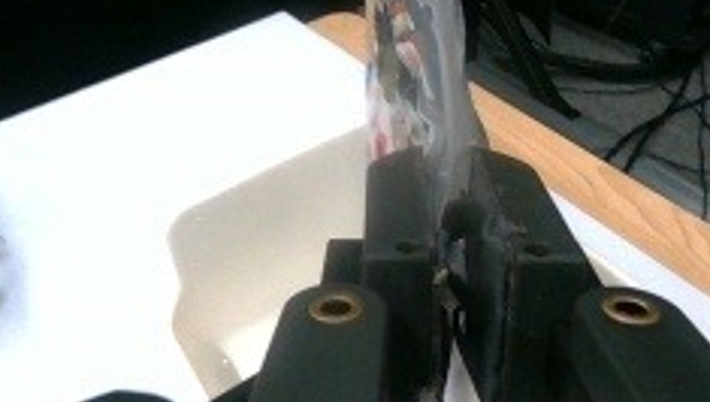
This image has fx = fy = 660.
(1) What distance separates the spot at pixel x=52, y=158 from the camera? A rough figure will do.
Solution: 47 centimetres.
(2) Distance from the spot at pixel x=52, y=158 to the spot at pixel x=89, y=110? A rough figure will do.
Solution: 6 centimetres.
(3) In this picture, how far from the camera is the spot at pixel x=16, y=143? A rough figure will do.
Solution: 49 centimetres.
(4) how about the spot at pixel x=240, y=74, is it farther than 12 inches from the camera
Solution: Yes.
